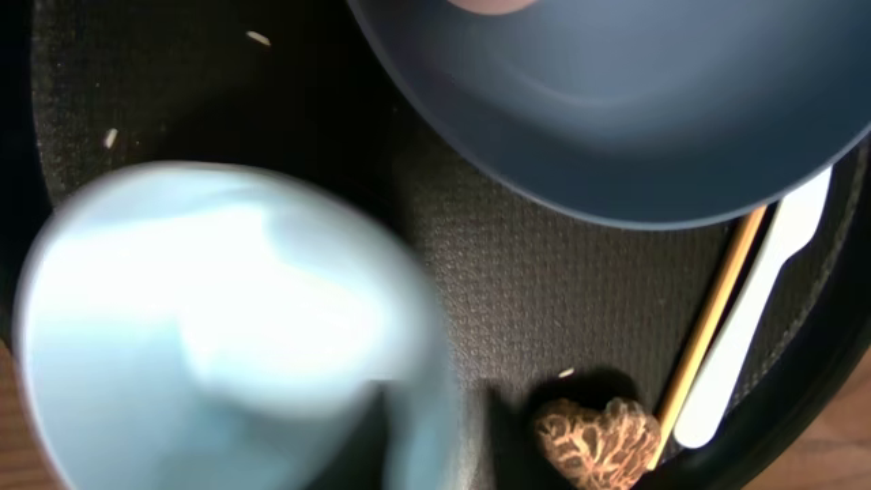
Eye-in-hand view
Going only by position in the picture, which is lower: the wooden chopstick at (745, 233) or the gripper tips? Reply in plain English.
In the picture, the gripper tips appear lower than the wooden chopstick at (745, 233).
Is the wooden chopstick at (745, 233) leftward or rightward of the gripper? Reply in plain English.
Measured against the claw, the wooden chopstick at (745, 233) lies right.
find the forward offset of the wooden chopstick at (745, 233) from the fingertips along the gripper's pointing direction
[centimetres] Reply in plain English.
For the fingertips to be even with the wooden chopstick at (745, 233), the arm must advance 10.1cm.
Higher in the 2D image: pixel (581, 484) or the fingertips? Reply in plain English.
In the 2D image, the fingertips appear higher than pixel (581, 484).
